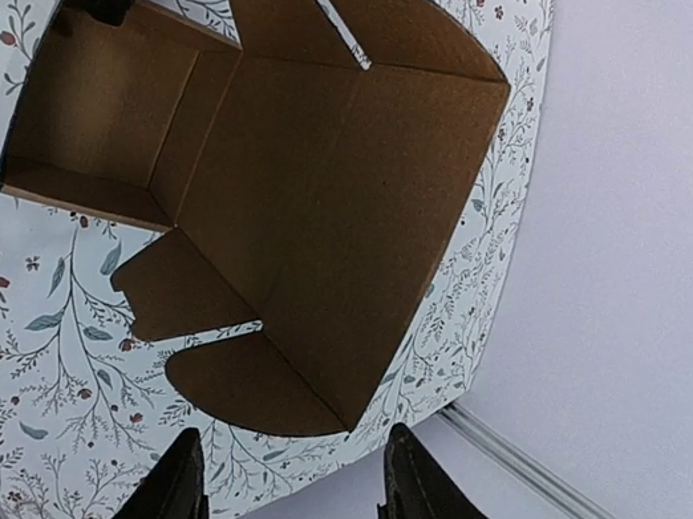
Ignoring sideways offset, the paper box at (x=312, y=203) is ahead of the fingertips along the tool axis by 87mm.
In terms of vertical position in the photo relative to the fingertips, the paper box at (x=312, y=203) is further up.
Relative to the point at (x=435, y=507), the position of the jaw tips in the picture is higher.
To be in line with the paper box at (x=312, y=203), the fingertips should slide 8mm right.
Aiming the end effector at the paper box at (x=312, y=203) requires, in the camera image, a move up.
